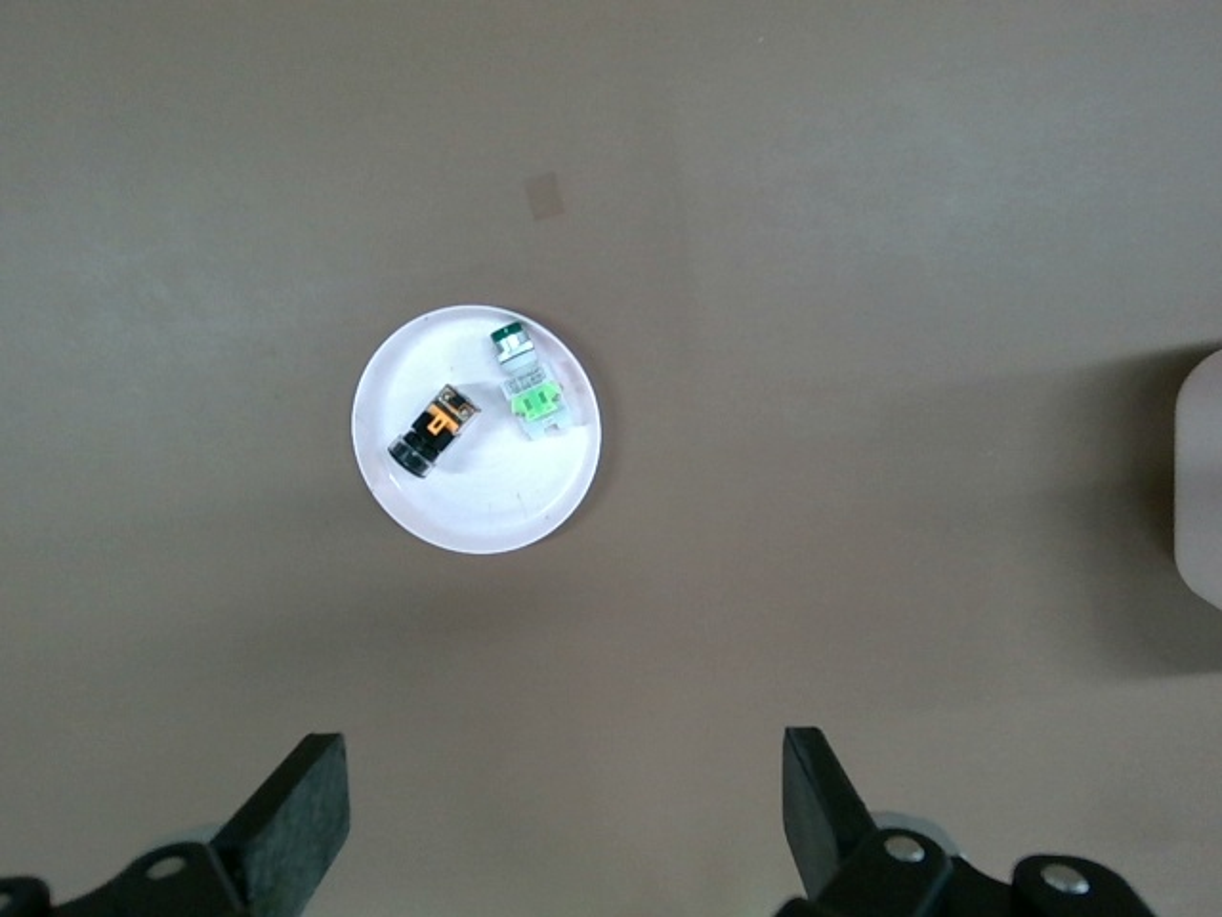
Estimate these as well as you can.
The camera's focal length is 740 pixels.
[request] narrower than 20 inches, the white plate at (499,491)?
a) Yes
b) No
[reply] a
